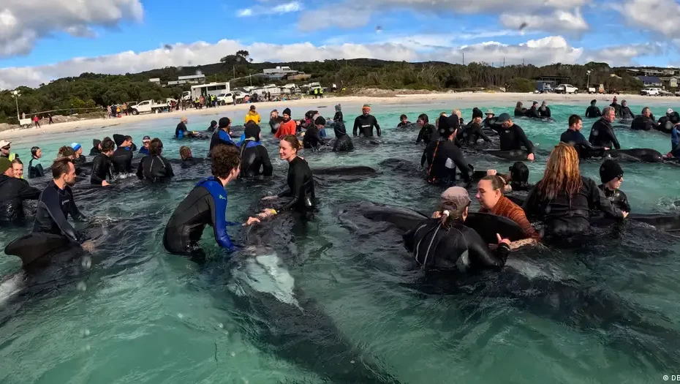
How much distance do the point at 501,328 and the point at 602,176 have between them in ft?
11.6

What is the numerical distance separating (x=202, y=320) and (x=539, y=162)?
11.3 m

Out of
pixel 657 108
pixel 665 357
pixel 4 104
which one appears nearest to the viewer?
pixel 665 357

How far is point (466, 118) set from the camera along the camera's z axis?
95.6 ft

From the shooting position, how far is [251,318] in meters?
4.59

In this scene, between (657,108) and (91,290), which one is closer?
(91,290)

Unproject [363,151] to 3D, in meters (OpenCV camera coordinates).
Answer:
(0.84, -1.42, 15.05)

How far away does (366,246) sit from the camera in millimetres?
6281

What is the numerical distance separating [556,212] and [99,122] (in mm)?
37838

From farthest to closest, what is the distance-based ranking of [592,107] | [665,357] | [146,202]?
[592,107] > [146,202] > [665,357]

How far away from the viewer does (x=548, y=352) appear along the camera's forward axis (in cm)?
387

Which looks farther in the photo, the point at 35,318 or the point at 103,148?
the point at 103,148

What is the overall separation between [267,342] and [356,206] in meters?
3.87

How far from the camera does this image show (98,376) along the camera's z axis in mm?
3848

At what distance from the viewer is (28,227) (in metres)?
8.04

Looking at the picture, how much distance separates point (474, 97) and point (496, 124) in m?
32.9

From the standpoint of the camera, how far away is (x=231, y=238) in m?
6.74

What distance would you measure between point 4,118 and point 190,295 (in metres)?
42.2

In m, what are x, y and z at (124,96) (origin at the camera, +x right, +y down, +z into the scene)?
(-28.10, -12.40, 55.53)

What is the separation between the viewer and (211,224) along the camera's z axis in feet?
17.2

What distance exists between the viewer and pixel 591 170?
1122cm

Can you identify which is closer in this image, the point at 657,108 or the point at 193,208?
the point at 193,208

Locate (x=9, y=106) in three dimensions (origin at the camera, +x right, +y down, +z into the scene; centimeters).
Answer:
(-3111, -806, 4009)
